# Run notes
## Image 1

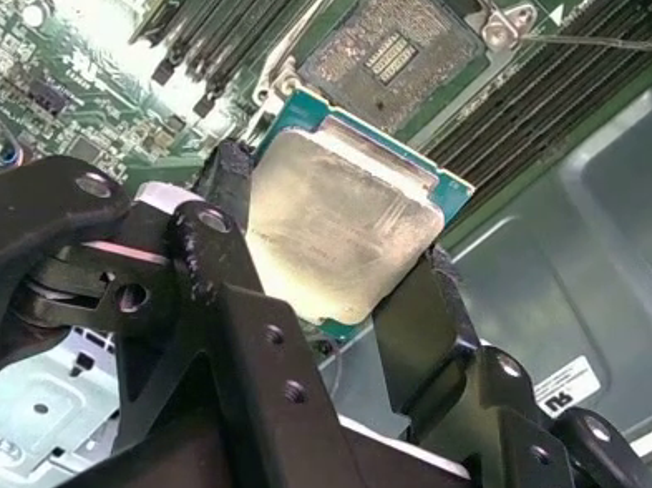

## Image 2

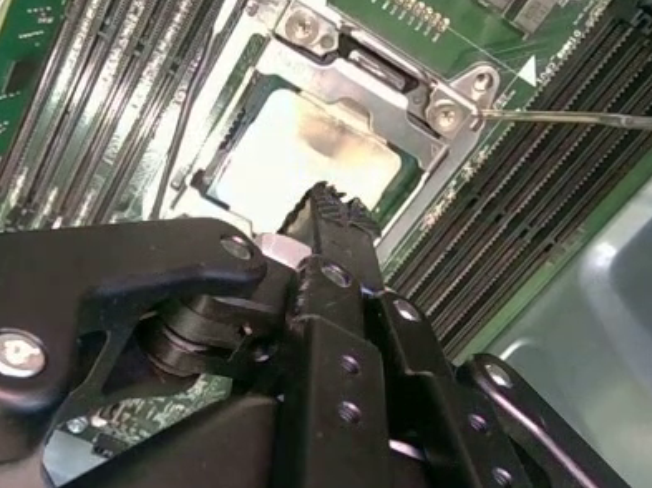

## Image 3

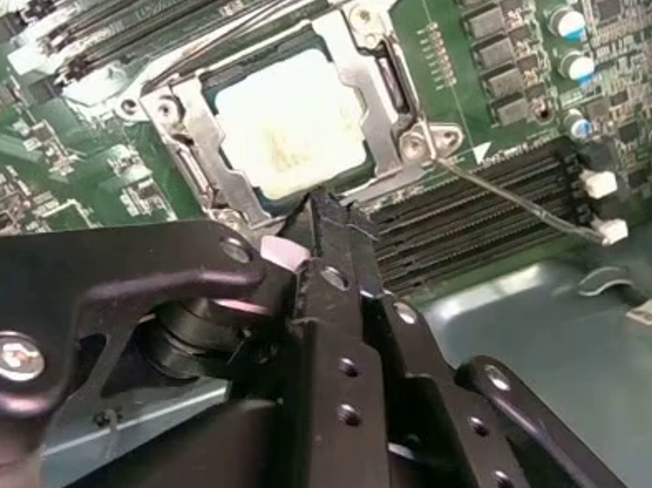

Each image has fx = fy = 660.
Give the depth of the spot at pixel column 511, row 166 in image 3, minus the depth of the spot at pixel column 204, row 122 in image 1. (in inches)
-2.1 in

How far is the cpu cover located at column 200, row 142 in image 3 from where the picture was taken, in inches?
roughly 8.7 in

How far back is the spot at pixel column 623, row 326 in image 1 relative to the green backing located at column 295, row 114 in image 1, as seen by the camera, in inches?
roughly 3.7 in

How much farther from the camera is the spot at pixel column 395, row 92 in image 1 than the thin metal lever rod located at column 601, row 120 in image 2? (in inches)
3.5 in

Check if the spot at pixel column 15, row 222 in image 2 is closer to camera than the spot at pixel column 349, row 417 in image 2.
no

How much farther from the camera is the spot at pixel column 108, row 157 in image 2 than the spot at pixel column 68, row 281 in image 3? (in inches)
4.2 in

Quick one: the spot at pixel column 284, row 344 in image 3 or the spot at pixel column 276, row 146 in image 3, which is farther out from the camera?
the spot at pixel column 276, row 146 in image 3

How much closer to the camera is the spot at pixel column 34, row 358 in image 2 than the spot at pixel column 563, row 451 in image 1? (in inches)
1.3 in

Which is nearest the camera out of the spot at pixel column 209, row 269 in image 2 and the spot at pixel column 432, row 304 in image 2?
the spot at pixel column 209, row 269 in image 2

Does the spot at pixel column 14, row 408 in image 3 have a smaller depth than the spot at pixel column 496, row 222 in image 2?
yes

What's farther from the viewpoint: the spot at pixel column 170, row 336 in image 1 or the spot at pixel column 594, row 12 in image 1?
the spot at pixel column 594, row 12 in image 1

